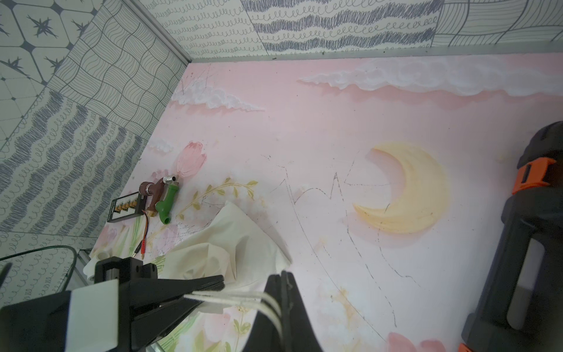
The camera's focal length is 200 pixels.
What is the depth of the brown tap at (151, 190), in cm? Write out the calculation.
Real span ≈ 7.0 cm
Opposite edges: (140, 184), (161, 195)
Span in pixels = sqrt((161 - 140)^2 + (195 - 184)^2) = 24 px
Depth = focal length * real span / span in pixels = 200 * 7.0 / 24 = 58.3 cm
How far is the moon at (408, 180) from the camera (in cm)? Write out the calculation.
Real span ≈ 14.5 cm
Opposite edges: (390, 232), (420, 149)
Span in pixels = sqrt((420 - 390)^2 + (232 - 149)^2) = 88 px
Depth = focal length * real span / span in pixels = 200 * 14.5 / 88 = 33.0 cm
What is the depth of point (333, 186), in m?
0.383
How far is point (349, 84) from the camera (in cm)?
44.3
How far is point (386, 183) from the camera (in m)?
0.346
